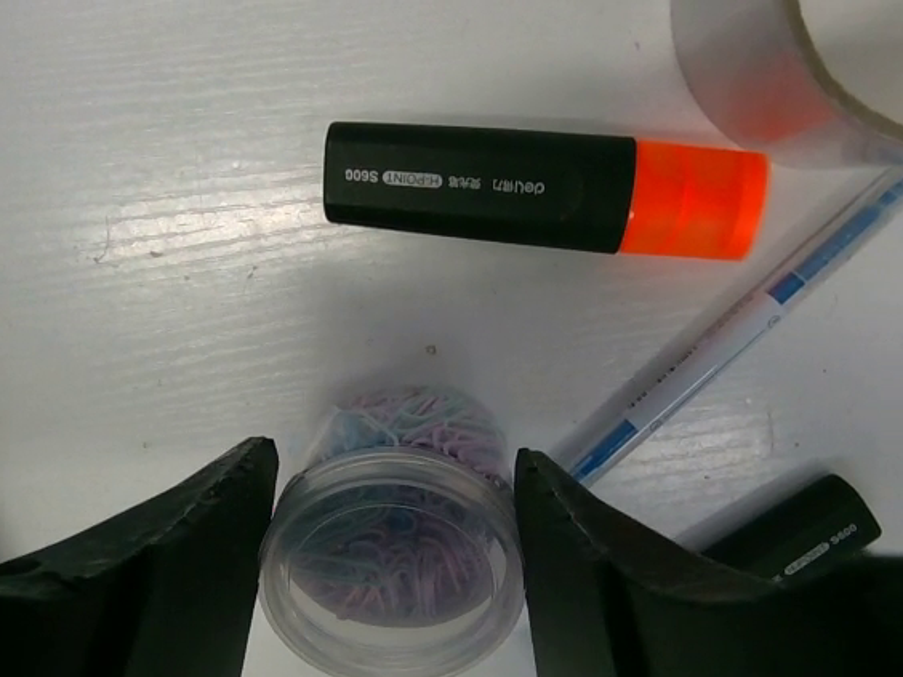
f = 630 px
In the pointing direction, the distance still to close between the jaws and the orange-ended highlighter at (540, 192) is 4.8 centimeters.
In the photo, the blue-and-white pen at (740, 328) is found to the right of the gripper.
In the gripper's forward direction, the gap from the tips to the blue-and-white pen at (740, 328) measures 4.0 centimeters.
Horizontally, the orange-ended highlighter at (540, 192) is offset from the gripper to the right.
